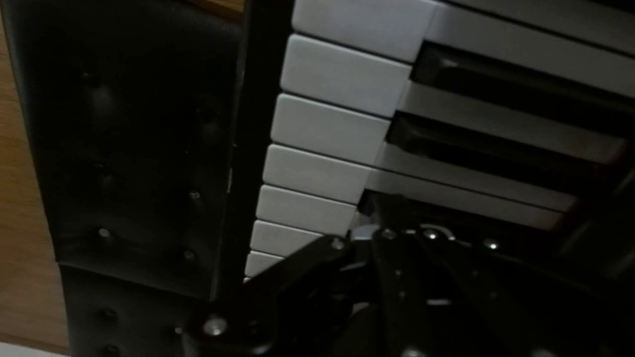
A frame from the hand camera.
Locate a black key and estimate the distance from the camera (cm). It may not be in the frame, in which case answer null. 366,203, 18 cm
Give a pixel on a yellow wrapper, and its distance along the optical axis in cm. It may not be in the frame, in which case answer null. null
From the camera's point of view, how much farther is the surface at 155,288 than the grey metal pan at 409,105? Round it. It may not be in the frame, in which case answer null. null
